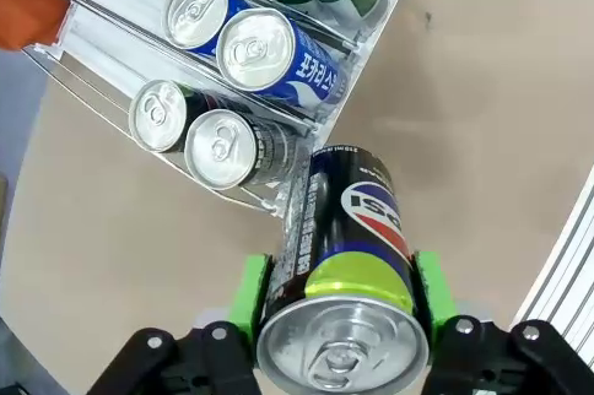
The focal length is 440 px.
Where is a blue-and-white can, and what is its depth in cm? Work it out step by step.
Pixel: (266, 57)
Opposite edges: (271, 98), (294, 22)
Apparent size = √((294 − 271)² + (98 − 22)²) = 79 px
Actual size ≈ 4.8 cm
Distance from the camera = focal length × actual size ÷ apparent size = 440 × 4.8 ÷ 79 = 26.7 cm
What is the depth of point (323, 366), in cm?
11.1
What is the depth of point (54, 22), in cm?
56.1
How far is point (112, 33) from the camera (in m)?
0.447
